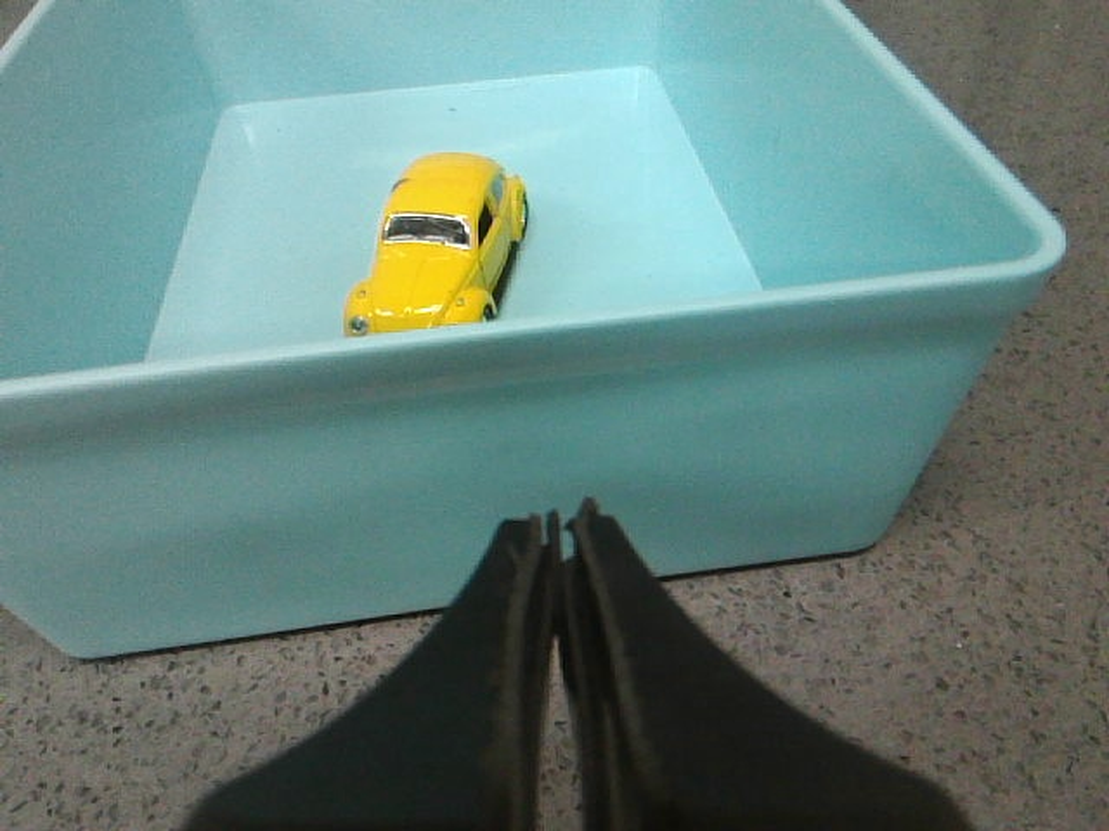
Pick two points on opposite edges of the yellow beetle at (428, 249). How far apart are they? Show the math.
Real span: about 4.5 cm
Endpoints: (381, 233), (502, 275)
Span in pixels = sqrt((502 - 381)^2 + (275 - 233)^2) = 128 px
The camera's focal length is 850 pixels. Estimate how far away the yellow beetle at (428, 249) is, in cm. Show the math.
Distance from the camera = focal length * real span / span in pixels = 850 * 4.5 / 128 = 29.9 cm
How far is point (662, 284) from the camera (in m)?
0.32
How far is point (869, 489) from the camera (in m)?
0.21
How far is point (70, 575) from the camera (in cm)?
18.5
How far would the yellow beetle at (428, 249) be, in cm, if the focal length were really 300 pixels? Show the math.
Distance from the camera = focal length * real span / span in pixels = 300 * 4.5 / 128 = 10.5 cm
